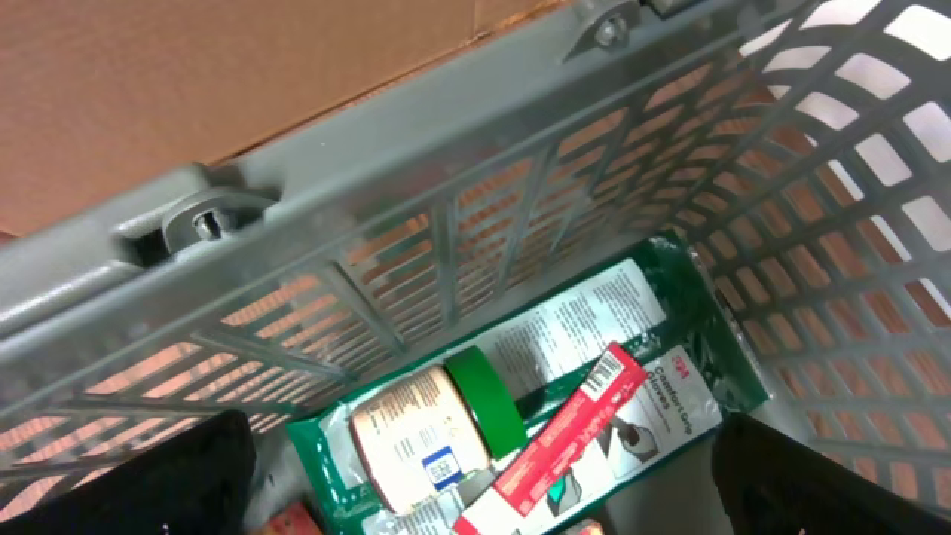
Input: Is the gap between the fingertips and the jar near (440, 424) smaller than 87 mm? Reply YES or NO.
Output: NO.
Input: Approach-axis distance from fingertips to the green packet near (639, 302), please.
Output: 226 mm.
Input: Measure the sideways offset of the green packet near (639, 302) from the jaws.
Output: Right 114 mm.
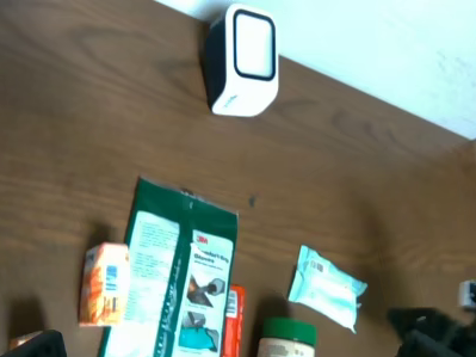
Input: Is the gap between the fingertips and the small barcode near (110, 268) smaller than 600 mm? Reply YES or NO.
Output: YES.
